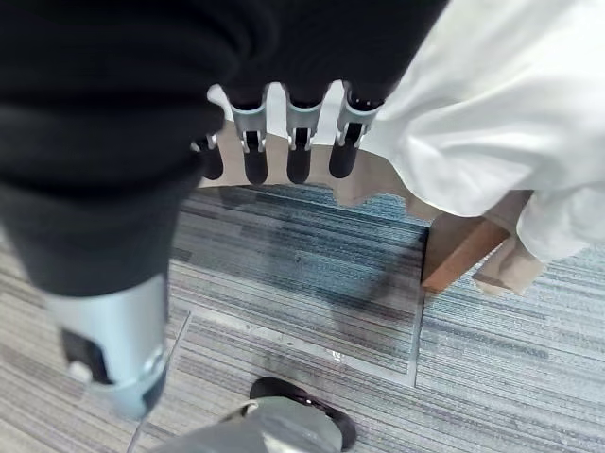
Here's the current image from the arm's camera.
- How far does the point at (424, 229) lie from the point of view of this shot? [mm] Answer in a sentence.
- The estimated depth of the point at (424, 229) from the camera is 674 mm.
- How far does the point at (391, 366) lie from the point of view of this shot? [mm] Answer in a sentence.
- The estimated depth of the point at (391, 366) from the camera is 571 mm.
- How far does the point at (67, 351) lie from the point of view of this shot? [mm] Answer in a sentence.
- The estimated depth of the point at (67, 351) from the camera is 89 mm.
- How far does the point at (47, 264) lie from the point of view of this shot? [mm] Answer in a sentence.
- The estimated depth of the point at (47, 264) from the camera is 68 mm.
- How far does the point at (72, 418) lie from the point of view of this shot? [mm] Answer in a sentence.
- The estimated depth of the point at (72, 418) from the camera is 576 mm.
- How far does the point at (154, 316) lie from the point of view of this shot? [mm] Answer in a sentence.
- The estimated depth of the point at (154, 316) from the camera is 93 mm.
